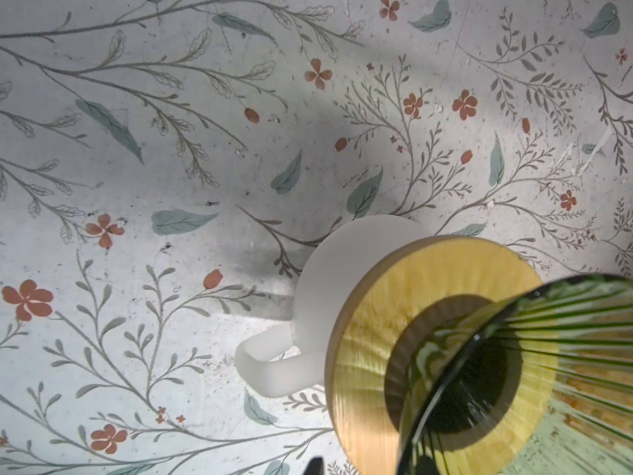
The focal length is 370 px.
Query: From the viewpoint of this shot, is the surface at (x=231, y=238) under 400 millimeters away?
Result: Yes.
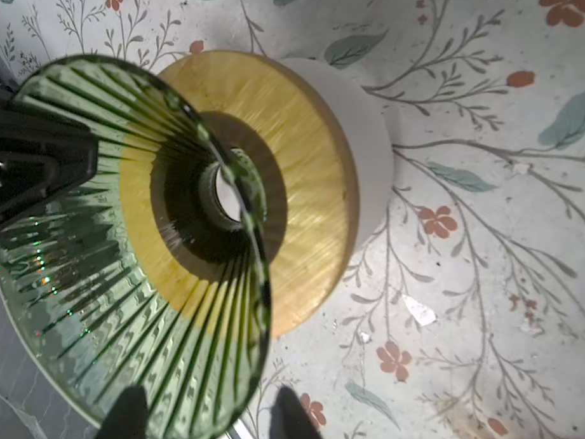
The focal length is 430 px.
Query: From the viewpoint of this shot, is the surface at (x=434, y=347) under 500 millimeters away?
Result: Yes.
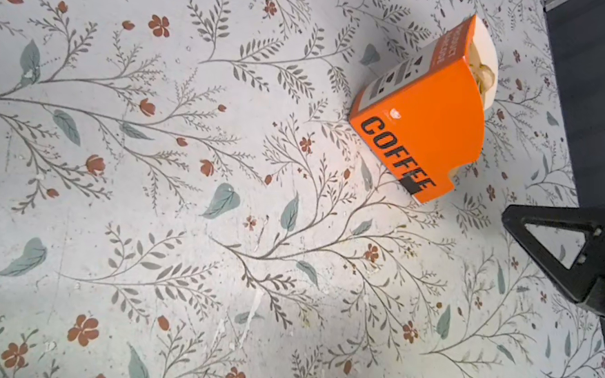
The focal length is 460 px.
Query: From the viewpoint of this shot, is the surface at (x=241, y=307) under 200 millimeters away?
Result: No.
